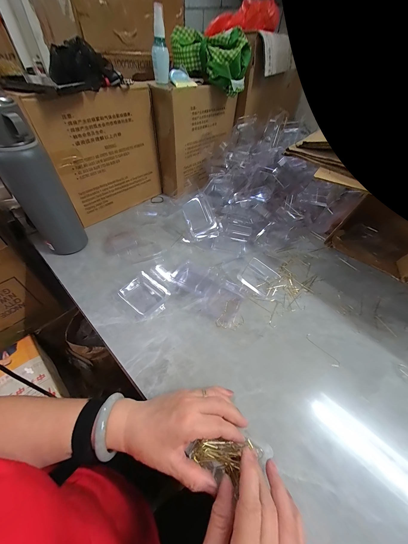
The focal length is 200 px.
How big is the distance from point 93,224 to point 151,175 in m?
0.230

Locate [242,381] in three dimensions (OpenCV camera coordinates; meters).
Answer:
(0.060, 0.169, 0.306)

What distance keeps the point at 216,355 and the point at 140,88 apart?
2.000 feet

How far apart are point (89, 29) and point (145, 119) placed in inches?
9.87

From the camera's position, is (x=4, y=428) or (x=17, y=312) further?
(x=17, y=312)

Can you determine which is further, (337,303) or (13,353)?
(13,353)

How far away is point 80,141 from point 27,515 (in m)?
0.568

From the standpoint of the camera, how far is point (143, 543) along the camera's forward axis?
0.266 meters

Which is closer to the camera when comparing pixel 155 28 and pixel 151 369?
pixel 151 369

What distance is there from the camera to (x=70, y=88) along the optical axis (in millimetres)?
362

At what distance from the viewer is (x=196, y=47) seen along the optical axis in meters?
0.499

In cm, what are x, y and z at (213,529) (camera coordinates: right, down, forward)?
(0.9, 23.9, 18.4)

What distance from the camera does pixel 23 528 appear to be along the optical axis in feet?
0.503

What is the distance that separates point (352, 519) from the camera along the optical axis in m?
0.219

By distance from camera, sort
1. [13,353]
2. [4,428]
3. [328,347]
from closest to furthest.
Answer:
[4,428] → [328,347] → [13,353]

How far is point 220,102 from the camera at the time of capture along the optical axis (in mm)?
575

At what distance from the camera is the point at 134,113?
0.486 meters

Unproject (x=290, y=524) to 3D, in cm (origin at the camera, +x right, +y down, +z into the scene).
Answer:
(8.0, 23.5, 18.4)

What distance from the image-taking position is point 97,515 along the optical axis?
23.9 centimetres

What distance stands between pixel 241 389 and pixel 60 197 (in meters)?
0.569

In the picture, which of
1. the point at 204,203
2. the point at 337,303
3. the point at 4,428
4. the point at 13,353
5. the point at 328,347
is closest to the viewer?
the point at 4,428

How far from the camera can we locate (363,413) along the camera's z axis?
0.937 feet

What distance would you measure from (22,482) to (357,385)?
1.390 ft
